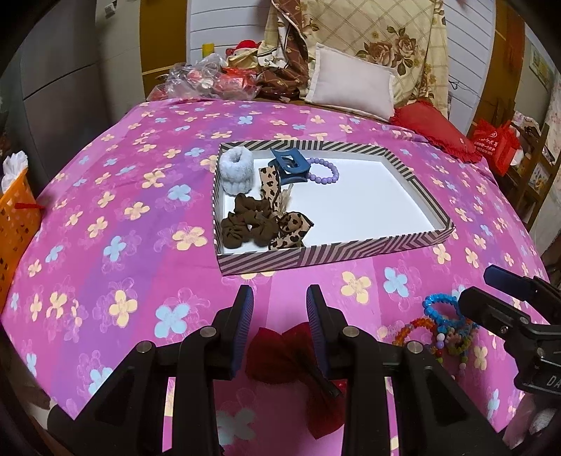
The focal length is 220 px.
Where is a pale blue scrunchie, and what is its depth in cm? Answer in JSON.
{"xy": [234, 172], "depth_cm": 25.9}
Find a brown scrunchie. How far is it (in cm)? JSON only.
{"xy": [242, 226], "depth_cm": 22.1}
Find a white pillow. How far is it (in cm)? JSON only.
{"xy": [350, 82], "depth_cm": 73.2}
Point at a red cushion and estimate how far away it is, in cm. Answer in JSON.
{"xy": [435, 130], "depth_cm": 59.8}
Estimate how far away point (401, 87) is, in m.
0.766
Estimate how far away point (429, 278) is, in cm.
22.9
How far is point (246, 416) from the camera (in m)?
0.129
